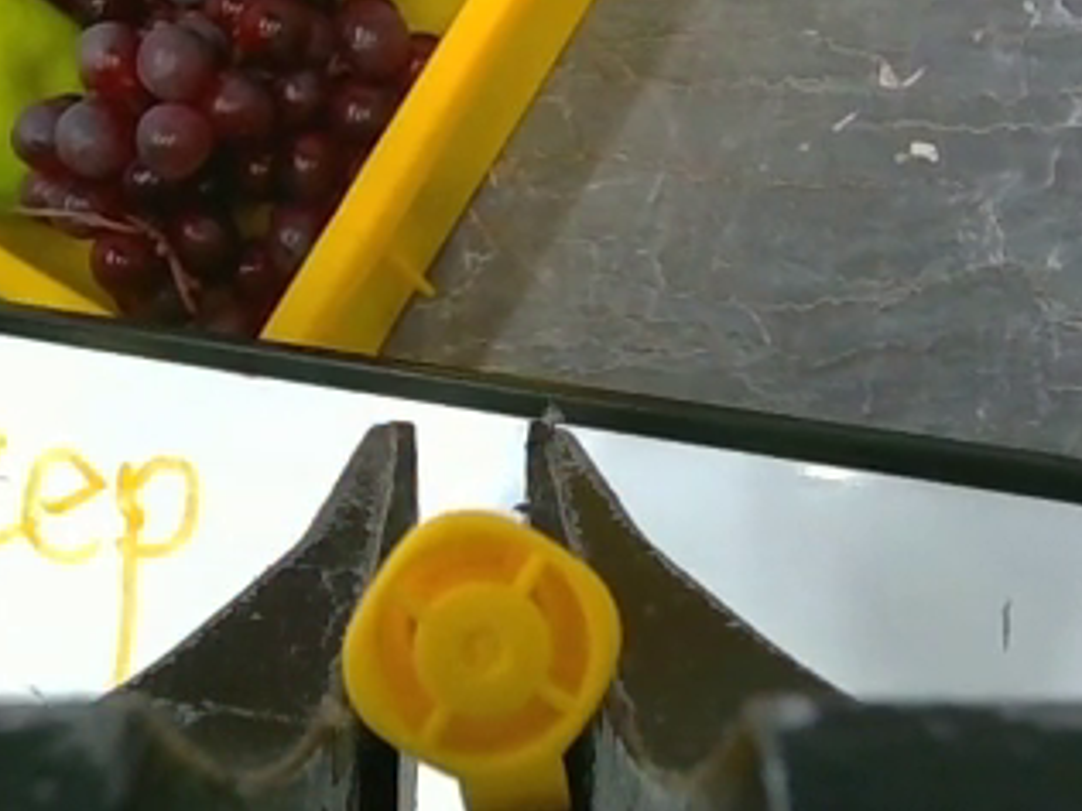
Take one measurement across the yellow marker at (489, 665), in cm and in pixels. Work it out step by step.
Actual size ≈ 1.6 cm
Edges: (425, 762), (566, 551)
Apparent size = √((566 - 425)² + (762 - 551)²) = 254 px
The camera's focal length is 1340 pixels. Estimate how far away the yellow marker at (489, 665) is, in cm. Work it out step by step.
Depth = focal length · actual size / apparent size = 1340 · 1.6 / 254 = 8.4 cm
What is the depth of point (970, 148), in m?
0.358
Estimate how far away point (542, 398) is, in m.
0.215
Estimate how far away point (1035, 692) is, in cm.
19.8
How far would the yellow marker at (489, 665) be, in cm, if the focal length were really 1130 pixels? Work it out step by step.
Depth = focal length · actual size / apparent size = 1130 · 1.6 / 254 = 7.1 cm
